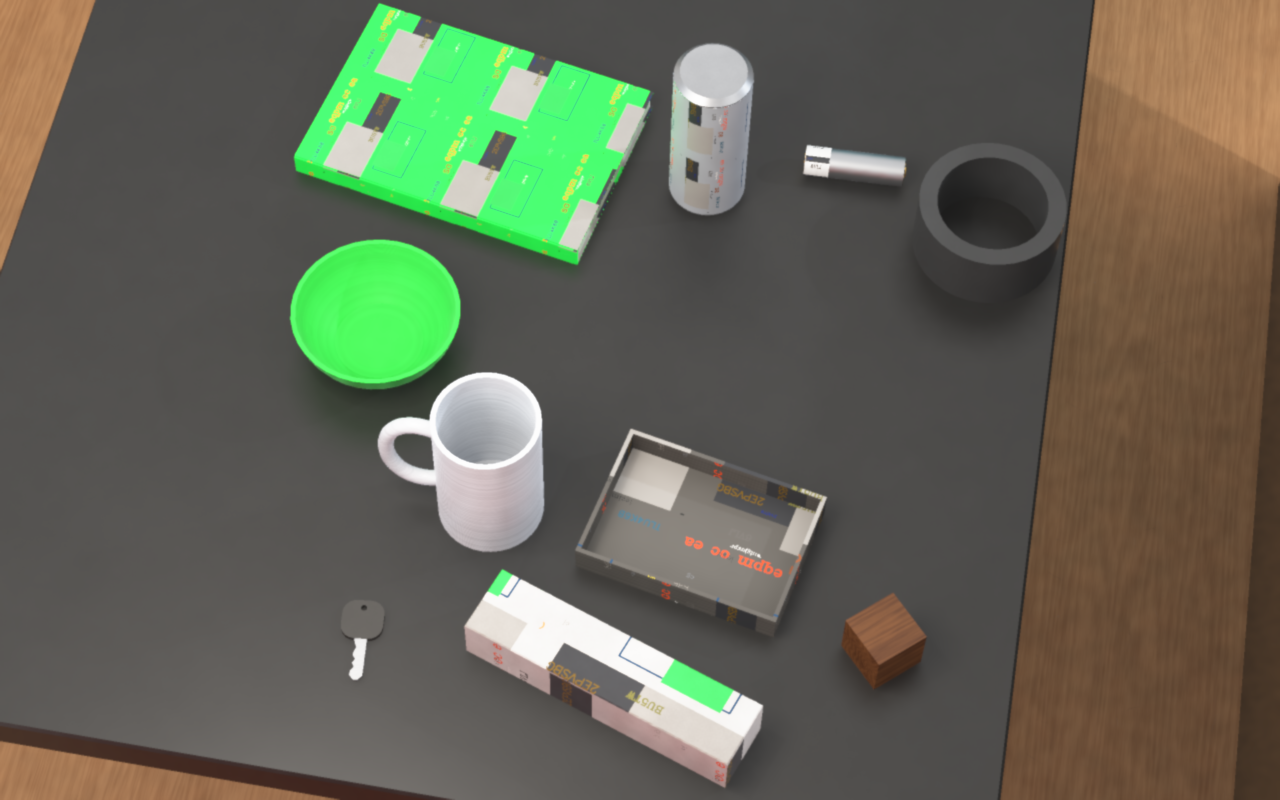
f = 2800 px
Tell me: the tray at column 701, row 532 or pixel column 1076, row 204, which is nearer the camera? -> The tray at column 701, row 532
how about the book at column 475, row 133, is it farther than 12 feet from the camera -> No
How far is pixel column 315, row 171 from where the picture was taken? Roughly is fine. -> 6 feet
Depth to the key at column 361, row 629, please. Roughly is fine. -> 6 feet
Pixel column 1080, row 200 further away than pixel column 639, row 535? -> Yes
